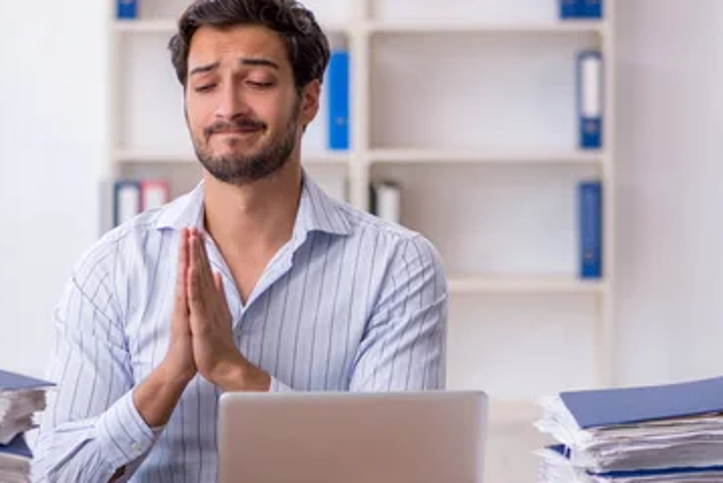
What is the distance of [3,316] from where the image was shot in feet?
18.2

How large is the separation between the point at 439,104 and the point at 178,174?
88cm

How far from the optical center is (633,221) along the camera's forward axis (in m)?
5.64

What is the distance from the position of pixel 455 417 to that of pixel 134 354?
0.71 metres

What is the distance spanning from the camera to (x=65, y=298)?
2436 mm

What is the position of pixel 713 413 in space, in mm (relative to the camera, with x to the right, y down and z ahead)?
(371, 181, 1814)

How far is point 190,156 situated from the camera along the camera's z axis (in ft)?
17.7

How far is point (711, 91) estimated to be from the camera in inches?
221

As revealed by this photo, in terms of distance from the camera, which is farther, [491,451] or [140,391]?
[491,451]

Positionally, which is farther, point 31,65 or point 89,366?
point 31,65

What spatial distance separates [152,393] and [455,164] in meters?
3.52

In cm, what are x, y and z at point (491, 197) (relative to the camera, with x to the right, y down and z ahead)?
(43, -15, 562)

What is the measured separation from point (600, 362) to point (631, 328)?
0.86 feet

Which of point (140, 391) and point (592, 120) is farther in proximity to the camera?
point (592, 120)

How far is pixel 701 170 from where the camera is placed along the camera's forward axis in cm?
563

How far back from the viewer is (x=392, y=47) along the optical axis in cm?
558

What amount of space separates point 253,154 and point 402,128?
325cm

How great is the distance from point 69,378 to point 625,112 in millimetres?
3551

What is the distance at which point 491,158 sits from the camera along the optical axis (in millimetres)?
5323

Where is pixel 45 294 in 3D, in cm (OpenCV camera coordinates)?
(-103, 17, 555)

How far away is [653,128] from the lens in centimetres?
561
